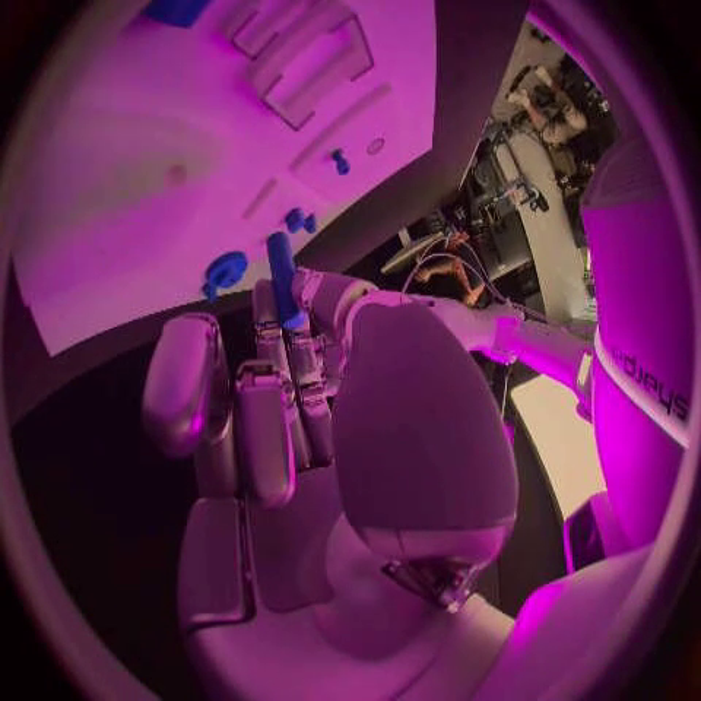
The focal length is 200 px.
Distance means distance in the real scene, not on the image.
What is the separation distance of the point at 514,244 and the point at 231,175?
1657 mm

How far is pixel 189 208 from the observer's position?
0.120 m

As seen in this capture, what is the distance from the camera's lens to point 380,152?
0.641ft

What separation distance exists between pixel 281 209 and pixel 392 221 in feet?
1.290

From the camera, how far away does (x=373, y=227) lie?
0.473 meters

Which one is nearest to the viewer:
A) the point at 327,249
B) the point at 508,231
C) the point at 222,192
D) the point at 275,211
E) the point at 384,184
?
the point at 222,192

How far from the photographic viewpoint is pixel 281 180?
0.547 feet

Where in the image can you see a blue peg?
(285, 279)

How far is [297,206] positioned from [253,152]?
0.347 feet

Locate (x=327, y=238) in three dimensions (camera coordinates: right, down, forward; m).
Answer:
(-0.040, -0.189, 0.396)

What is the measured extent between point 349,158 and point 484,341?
1.320 ft

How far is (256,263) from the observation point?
0.976ft

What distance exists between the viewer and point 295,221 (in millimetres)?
218

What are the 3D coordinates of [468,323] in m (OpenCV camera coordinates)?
(0.256, -0.043, 0.368)

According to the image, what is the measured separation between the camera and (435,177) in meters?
0.343

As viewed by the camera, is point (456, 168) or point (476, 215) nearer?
point (456, 168)

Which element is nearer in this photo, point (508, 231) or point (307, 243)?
point (307, 243)

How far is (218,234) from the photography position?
177mm
